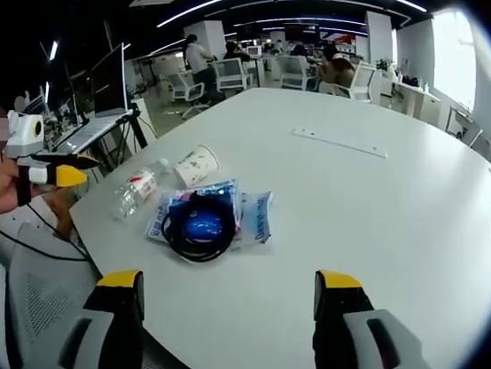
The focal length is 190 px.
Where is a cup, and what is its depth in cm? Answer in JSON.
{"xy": [200, 161], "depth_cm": 37.2}
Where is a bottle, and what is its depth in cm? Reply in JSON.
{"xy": [141, 185], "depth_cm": 36.4}
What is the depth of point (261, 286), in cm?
21.7
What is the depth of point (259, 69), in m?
3.11
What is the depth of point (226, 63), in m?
2.42
